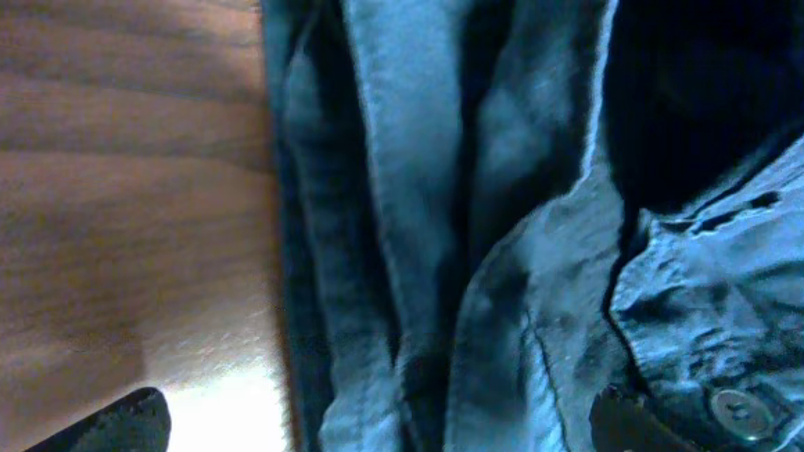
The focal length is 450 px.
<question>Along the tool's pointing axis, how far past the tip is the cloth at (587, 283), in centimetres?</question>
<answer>approximately 7 centimetres</answer>
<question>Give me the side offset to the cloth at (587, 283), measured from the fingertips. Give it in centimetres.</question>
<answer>7 centimetres right</answer>
